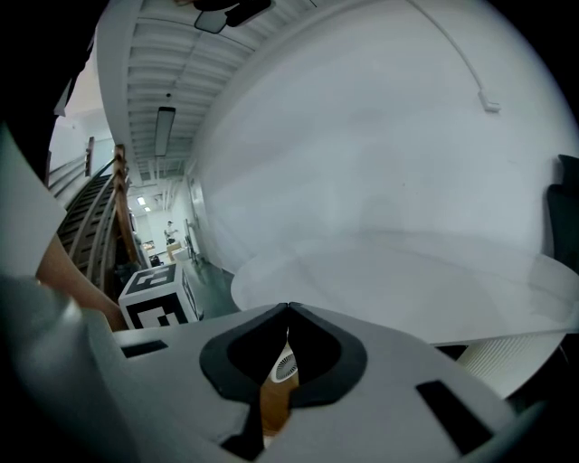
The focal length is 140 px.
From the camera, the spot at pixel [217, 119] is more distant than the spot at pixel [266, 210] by 0.242 m.
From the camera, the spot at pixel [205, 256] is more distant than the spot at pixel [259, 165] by 1.856 m.
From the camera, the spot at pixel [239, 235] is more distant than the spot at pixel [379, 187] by 0.955 m.
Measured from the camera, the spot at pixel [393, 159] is 0.479 m away.
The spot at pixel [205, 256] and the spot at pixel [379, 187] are 3.422 m apart.
